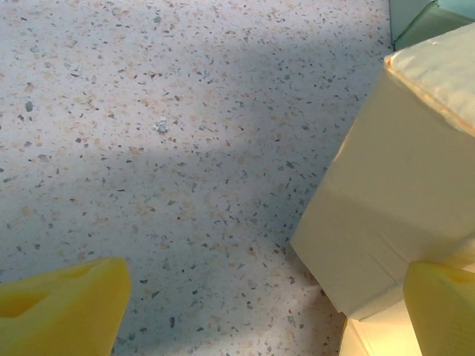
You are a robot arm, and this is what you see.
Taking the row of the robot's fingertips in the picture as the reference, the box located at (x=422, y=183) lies above it.
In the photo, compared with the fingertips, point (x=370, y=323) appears lower.
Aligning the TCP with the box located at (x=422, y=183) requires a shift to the right.
